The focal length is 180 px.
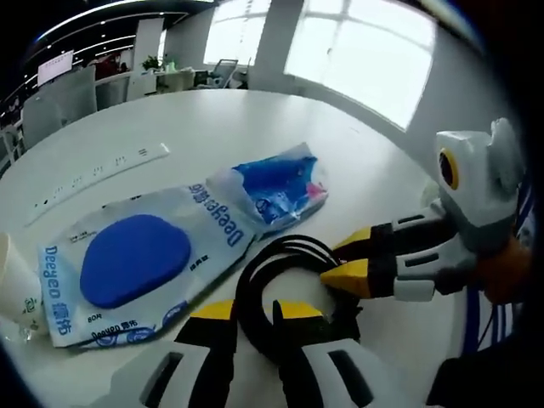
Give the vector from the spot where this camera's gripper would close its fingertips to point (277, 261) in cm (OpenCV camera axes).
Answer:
(1.3, -0.9, 3.4)

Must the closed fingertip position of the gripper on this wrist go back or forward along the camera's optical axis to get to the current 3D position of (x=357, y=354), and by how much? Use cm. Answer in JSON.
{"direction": "back", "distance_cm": 7.9}

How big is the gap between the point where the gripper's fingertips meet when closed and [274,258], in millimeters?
43

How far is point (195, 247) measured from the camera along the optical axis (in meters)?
0.157

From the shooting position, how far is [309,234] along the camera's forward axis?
0.193 meters

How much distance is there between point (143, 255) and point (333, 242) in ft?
0.639

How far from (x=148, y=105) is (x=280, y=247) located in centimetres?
62.8

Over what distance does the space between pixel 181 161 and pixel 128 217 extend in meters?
0.122

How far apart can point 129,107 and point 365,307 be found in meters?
0.822

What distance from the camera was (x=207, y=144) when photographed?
282mm

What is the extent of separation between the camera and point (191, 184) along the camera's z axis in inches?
8.34

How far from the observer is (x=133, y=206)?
0.167 meters

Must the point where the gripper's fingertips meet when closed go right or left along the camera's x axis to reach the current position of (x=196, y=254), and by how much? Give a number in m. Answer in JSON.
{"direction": "left", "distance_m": 0.060}

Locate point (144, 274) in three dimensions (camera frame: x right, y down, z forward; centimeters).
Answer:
(-10.2, 5.0, 12.2)

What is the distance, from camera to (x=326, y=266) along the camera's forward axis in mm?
165

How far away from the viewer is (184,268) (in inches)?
5.54

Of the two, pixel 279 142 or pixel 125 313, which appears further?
pixel 279 142

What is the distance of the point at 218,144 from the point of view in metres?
0.285

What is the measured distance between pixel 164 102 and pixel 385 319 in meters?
0.746

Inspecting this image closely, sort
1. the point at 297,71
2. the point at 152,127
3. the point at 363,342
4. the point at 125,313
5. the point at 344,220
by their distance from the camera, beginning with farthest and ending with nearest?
the point at 297,71
the point at 152,127
the point at 344,220
the point at 363,342
the point at 125,313

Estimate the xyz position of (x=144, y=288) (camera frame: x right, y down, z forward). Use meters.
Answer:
(-0.099, 0.061, 0.115)

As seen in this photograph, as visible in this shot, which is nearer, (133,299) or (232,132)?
(133,299)

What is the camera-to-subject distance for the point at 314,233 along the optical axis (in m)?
0.195

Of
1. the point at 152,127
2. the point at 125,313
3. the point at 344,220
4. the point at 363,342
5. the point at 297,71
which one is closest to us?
the point at 125,313

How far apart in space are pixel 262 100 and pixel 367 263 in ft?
2.005

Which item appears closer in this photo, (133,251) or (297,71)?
(133,251)

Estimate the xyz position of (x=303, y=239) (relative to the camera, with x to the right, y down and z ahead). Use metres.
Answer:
(0.038, 0.025, 0.177)
